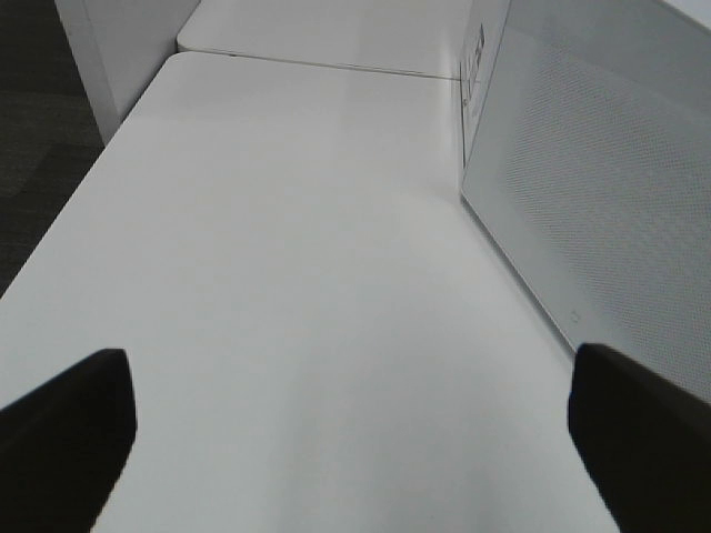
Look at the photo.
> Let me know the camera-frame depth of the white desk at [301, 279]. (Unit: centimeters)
About 38 cm.
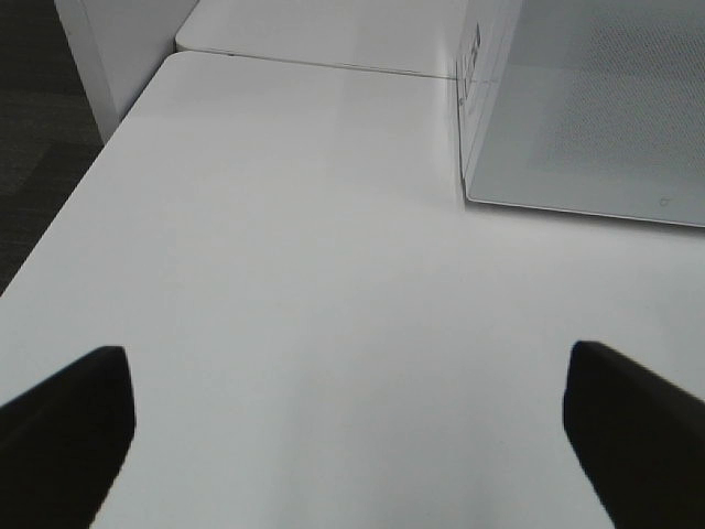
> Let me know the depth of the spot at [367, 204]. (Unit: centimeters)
About 44 cm.
